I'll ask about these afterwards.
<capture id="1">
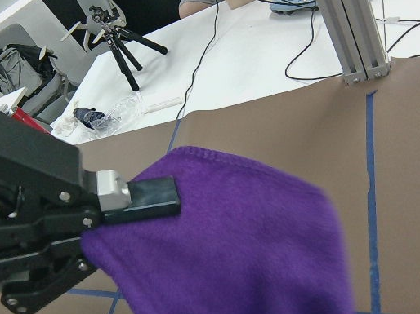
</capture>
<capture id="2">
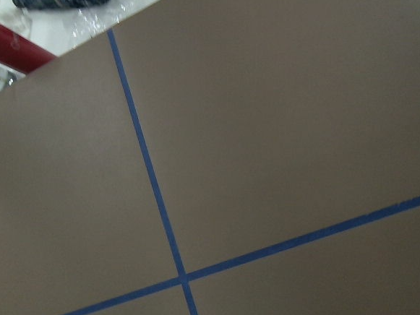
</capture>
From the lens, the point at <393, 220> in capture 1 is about 18 inches away.
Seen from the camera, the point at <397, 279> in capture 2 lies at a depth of 14 inches.
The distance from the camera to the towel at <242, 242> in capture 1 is 8 inches.
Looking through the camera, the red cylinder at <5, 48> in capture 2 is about 23 inches away.
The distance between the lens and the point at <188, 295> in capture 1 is 8 inches.
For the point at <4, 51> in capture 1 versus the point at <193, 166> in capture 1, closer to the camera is the point at <193, 166> in capture 1.
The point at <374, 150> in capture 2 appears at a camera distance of 15 inches.
